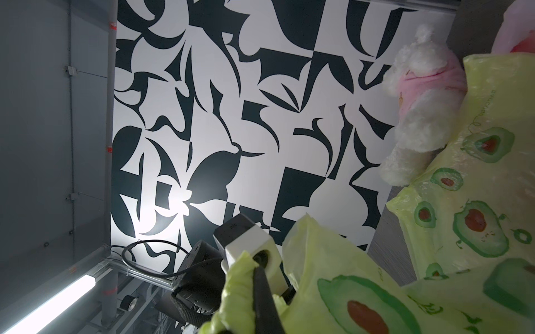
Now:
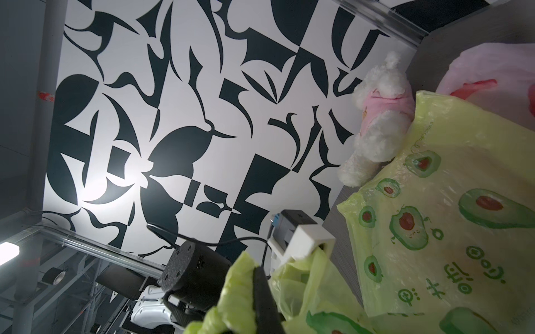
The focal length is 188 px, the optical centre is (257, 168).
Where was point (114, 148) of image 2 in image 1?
[158, 183]
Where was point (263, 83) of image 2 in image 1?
[282, 95]
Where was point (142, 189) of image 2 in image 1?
[185, 216]
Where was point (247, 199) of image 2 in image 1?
[283, 215]
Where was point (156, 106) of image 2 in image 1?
[188, 139]
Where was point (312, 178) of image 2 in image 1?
[352, 183]
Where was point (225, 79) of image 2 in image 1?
[245, 101]
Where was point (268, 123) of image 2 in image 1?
[294, 133]
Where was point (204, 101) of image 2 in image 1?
[229, 125]
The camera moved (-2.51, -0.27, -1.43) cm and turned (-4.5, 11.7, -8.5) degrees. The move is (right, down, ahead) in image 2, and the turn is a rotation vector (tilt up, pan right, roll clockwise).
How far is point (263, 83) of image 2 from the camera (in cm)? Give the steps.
Same point in image 1: (282, 95)
Lens distortion: small
With the camera's turn undone = (282, 95) rotated by (4.5, -11.7, 8.5) degrees = (256, 80)
Shift in x = 256 − 263 = -7 px, too small to triangulate
Estimated depth ≈ 57.8 cm
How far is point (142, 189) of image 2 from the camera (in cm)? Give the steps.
Same point in image 1: (185, 216)
Lens distortion: small
With the camera's turn undone = (185, 216) rotated by (4.5, -11.7, 8.5) degrees = (132, 190)
Shift in x = 132 − 142 = -10 px
Pixels from centre = 132 − 257 = -125 px
Depth = (focal length × move right − pixels from centre × move ahead) / shift = (188 × (-2.51) − (-125) × (-1.43)) / (-10) = (-471.88 − 178.75) / (-10) = -650.63 / (-10) = 65.1 cm
